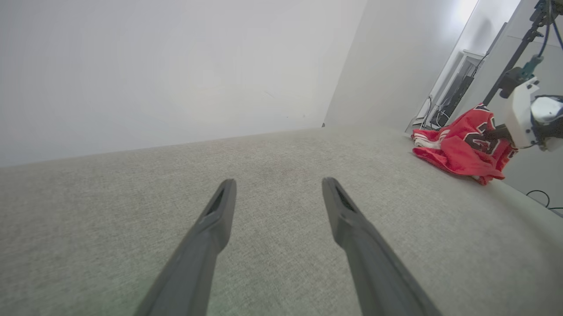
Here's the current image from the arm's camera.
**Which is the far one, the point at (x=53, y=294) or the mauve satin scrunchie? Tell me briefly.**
I can't see the mauve satin scrunchie here.

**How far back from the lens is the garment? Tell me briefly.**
The garment sits about 14.2 inches away.

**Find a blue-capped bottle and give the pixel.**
I don't see any blue-capped bottle in this image.

